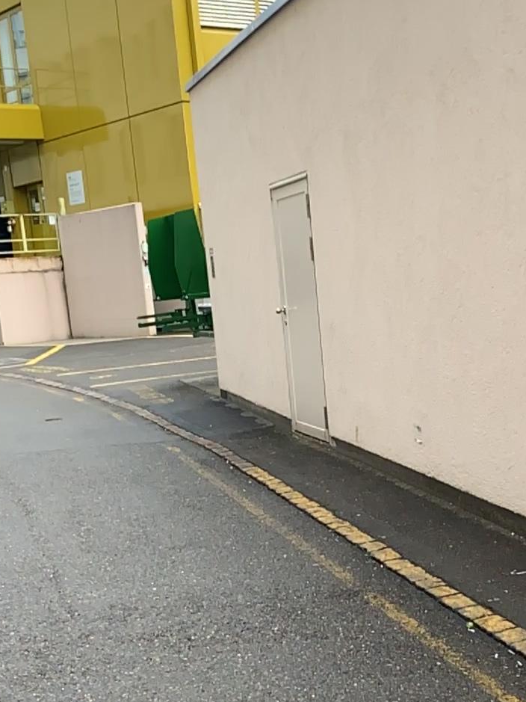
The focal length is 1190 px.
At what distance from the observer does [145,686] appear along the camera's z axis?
14.7ft

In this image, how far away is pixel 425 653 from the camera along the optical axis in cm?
461

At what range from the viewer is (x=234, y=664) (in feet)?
15.2

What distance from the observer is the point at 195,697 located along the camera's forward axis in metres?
4.33

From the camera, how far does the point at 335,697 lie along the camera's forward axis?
424 cm
